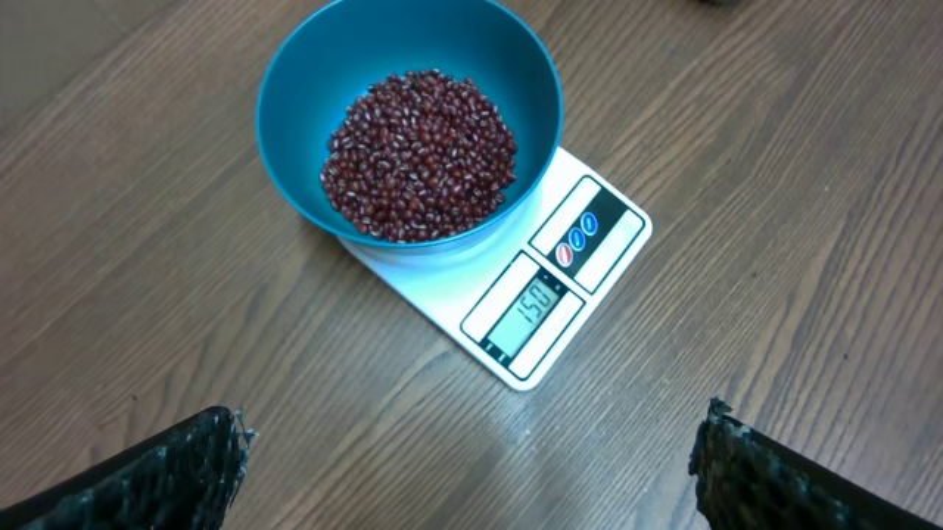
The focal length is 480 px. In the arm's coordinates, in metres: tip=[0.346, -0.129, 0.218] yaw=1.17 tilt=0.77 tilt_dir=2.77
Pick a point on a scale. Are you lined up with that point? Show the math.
Scale: at (429, 284)
Going straight down, the gripper lands at: (478, 426)
Error right in the image ≈ -0.032 m
Error up in the image ≈ 0.086 m
Image right, in the arm's axes = (cos(yaw), sin(yaw)) = (cos(1.17), sin(1.17)) = (0.390, 0.921)
Image up, in the arm's axes = (-sin(yaw), cos(yaw)) = (-0.921, 0.390)
Move = error right × image right + error up × image up = -0.032 × (0.390, 0.921) + 0.086 × (-0.921, 0.390) = (-0.092, 0.004) m
Goal = tip + move = (0.346, -0.129) + (-0.092, 0.004) = (0.254, -0.125) m
Length of the move = √((-0.092)² + 0.004²) = 0.092 m
Lined up (within 0.02 m)? 0.092 ≥ 0.02, so no
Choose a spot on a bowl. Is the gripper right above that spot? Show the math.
Bowl: at (327, 71)
Going straight down, the gripper lands at: (478, 426)
Error right in the image ≈ -0.096 m
Error up in the image ≈ 0.211 m
Image right, in the arm's axes = (cos(yaw), sin(yaw)) = (cos(1.17), sin(1.17)) = (0.390, 0.921)
Image up, in the arm's axes = (-sin(yaw), cos(yaw)) = (-0.921, 0.390)
Move = error right × image right + error up × image up = -0.096 × (0.390, 0.921) + 0.211 × (-0.921, 0.390) = (-0.232, -0.006) m
Goal = tip + move = (0.346, -0.129) + (-0.232, -0.006) = (0.114, -0.135) m
Length of the move = √((-0.232)² + (-0.006)²) = 0.232 m
Lined up (within 0.02 m)? 0.232 ≥ 0.02, so no
